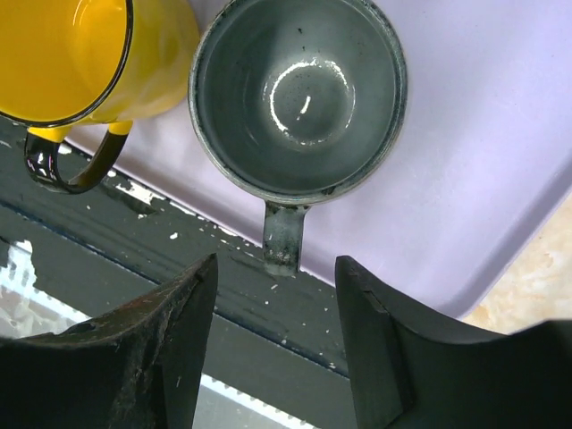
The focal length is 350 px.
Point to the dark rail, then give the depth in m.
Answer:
(157, 248), 0.246 m

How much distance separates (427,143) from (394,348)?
16.0 centimetres

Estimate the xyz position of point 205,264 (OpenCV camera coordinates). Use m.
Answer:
(-0.030, 0.018, 0.132)

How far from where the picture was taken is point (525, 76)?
7.48 inches

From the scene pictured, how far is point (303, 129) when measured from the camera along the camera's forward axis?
0.644 feet

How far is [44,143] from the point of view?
0.153 meters

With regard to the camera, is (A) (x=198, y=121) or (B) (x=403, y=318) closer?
(B) (x=403, y=318)

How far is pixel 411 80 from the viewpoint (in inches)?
7.79

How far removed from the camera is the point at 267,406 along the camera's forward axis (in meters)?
0.269

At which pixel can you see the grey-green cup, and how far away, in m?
(298, 94), 0.192 m

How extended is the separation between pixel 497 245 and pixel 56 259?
0.302 metres

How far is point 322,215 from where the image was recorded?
0.225m

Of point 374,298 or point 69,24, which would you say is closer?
point 374,298

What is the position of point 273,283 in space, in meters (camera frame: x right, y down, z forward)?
(-0.009, 0.046, 0.242)

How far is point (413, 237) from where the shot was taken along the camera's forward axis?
22.2cm

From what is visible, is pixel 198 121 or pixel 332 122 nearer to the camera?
pixel 198 121

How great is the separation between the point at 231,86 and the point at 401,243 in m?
0.142

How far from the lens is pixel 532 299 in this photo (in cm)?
22.7

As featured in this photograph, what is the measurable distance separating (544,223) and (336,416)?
0.641 feet
